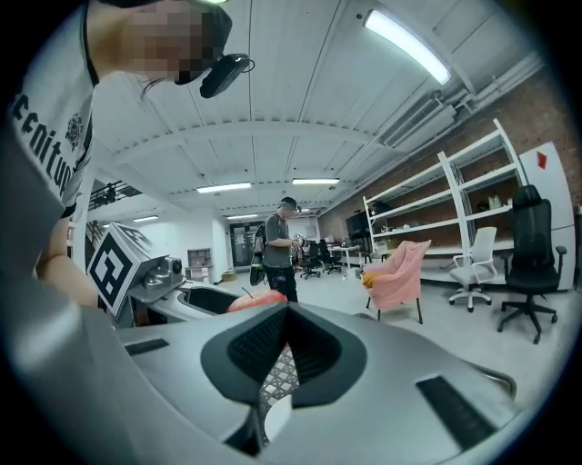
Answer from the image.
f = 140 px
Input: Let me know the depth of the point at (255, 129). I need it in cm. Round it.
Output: Maybe 152 cm.
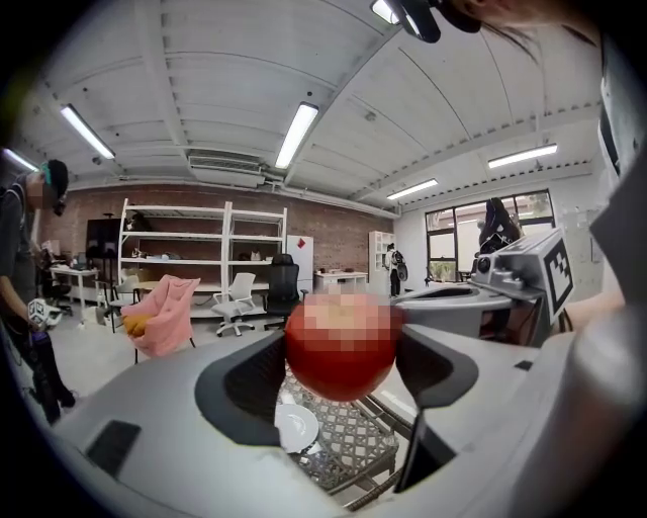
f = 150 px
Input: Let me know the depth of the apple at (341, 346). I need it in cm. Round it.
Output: Maybe 8 cm.
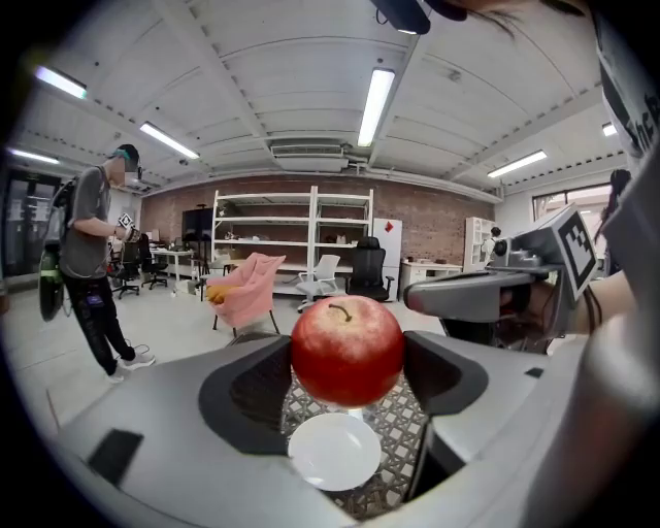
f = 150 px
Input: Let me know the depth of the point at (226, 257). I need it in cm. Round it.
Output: Maybe 221 cm.
